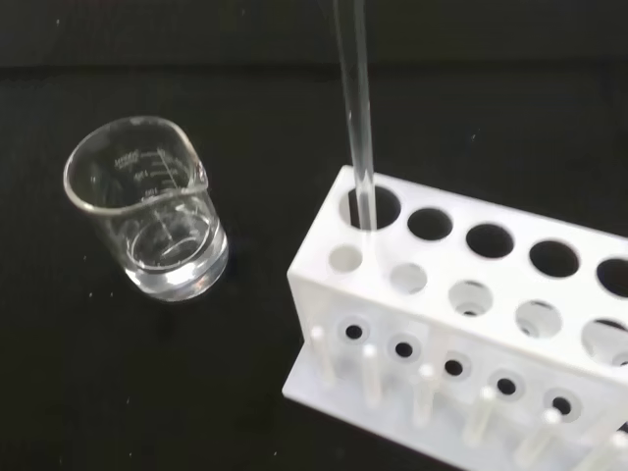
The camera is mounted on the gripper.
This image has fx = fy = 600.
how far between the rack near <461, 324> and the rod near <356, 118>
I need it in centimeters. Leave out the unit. 10.0
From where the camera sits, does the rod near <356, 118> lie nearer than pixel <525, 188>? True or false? True.
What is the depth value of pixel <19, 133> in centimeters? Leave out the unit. 47.5
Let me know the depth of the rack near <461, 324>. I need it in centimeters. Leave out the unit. 25.3
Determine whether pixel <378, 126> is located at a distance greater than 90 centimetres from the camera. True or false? False.
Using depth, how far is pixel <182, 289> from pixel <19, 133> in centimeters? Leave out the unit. 21.9
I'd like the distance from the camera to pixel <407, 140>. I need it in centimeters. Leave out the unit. 43.3
